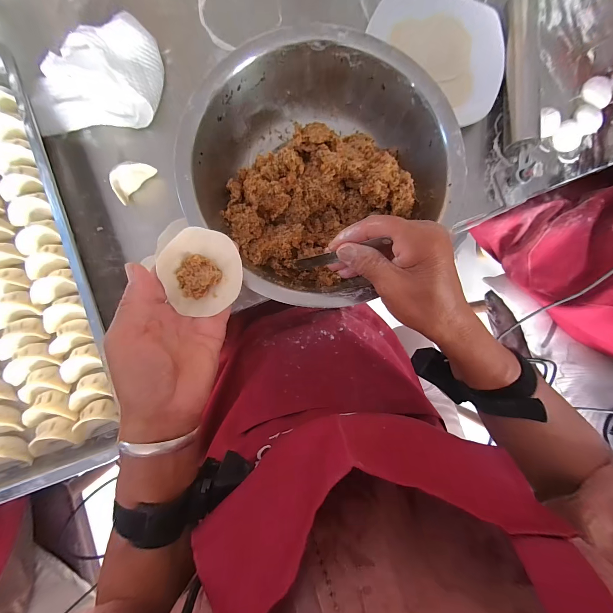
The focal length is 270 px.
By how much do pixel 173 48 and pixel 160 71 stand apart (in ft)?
0.135

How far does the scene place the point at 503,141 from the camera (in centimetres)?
36.0

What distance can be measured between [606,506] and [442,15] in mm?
552

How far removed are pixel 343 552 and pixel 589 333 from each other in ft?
1.764

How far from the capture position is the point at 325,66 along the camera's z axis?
0.308 metres

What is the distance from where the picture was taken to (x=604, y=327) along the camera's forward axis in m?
0.427

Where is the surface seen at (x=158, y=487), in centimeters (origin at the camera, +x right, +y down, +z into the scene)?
(-11.1, 13.5, 20.4)

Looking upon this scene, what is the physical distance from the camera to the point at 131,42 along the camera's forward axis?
0.332 meters

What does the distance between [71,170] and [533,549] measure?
0.583 metres

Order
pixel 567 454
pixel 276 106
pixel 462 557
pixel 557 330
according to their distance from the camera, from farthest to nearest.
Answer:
pixel 557 330 → pixel 276 106 → pixel 567 454 → pixel 462 557

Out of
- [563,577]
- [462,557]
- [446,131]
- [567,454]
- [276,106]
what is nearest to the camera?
[563,577]

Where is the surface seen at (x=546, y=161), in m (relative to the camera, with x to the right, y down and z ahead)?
(0.329, -0.199, 0.375)

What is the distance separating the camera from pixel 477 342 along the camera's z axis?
0.211 m

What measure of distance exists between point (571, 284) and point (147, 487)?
2.064ft

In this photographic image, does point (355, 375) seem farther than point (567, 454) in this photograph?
Yes

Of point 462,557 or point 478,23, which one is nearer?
point 462,557

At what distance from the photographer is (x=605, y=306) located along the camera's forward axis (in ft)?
1.358

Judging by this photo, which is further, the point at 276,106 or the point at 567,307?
the point at 567,307

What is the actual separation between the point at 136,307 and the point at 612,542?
35.2 centimetres

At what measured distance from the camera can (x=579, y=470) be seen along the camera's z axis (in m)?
0.220

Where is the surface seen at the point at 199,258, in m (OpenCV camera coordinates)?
(-0.091, -0.041, 0.233)

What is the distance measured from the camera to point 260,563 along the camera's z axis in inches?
6.48

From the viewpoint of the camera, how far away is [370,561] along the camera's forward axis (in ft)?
0.500
